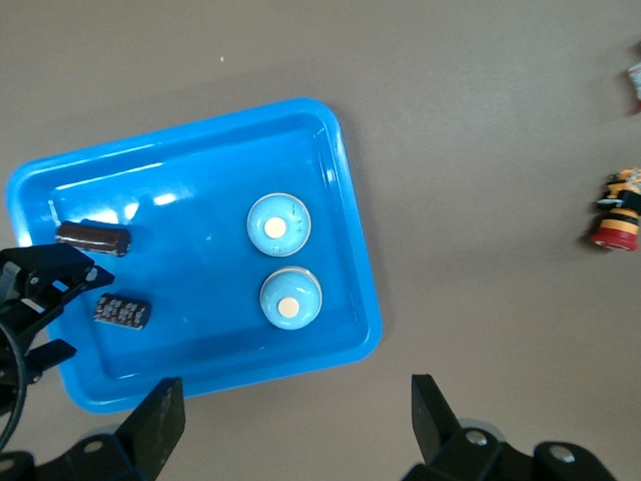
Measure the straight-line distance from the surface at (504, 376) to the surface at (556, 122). 11 inches.
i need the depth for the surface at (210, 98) 15 inches.
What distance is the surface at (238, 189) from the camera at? 16 inches.
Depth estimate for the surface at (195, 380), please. 16 inches.
